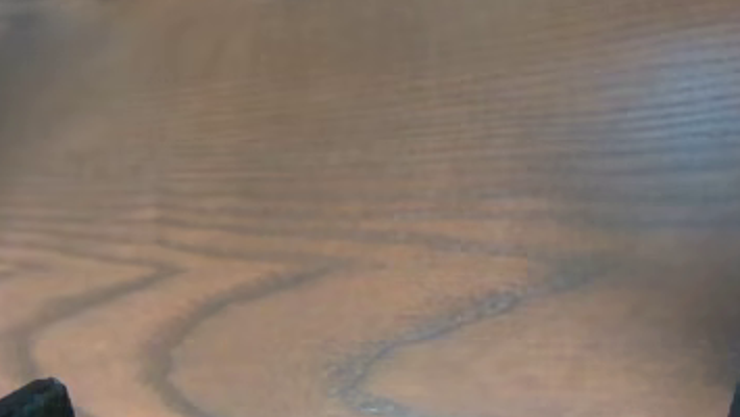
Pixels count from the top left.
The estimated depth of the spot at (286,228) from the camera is 30.1 centimetres.
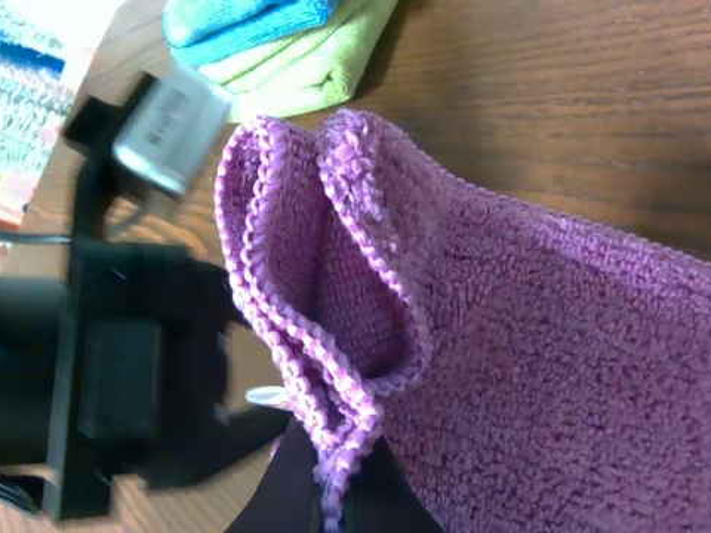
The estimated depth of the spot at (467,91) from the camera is 23.3 centimetres.
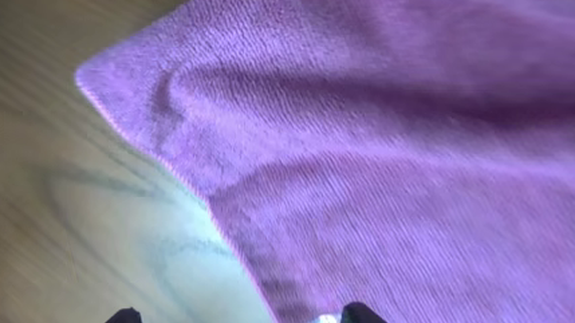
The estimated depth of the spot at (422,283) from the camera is 20.7 centimetres.
